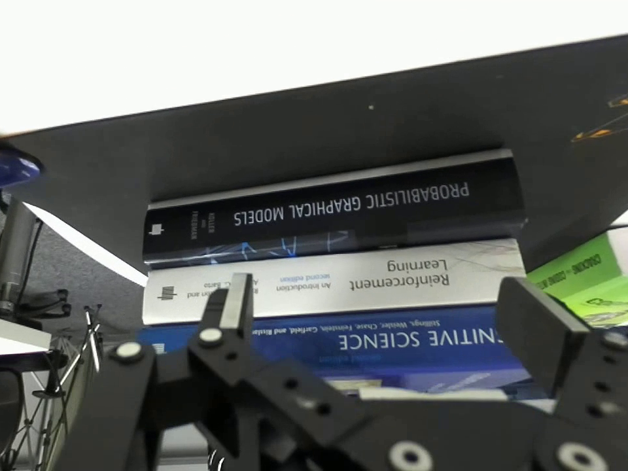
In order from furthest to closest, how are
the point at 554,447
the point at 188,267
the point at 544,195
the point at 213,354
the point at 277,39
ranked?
1. the point at 544,195
2. the point at 188,267
3. the point at 277,39
4. the point at 213,354
5. the point at 554,447

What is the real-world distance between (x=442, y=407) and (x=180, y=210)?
246 mm

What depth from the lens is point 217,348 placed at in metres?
0.108

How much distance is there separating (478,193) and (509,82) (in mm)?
66

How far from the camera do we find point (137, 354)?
101mm

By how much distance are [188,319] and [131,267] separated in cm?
17.5

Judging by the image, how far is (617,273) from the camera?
1.316 ft

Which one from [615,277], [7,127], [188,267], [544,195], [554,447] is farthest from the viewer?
[615,277]

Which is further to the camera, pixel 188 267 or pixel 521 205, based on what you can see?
pixel 188 267

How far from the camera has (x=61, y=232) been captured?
0.348 metres

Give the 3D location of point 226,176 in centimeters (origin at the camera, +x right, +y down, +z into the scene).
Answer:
(-5.7, -3.8, 28.6)

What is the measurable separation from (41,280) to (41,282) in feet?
0.101

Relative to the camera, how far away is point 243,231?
287 millimetres

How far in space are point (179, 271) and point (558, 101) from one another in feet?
0.802

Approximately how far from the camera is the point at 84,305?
311.7 cm

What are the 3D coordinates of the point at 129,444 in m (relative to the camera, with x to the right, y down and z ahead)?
(-0.032, 0.037, 0.076)

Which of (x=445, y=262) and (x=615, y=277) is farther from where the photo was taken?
(x=615, y=277)

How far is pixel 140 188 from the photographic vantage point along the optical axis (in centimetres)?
29.1

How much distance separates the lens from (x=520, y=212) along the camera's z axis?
0.264m

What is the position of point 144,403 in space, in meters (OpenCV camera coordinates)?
(-0.035, 0.035, 0.090)

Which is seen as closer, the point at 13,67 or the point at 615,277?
the point at 13,67

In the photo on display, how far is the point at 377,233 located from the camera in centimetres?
27.3

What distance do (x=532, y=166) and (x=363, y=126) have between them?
0.126m
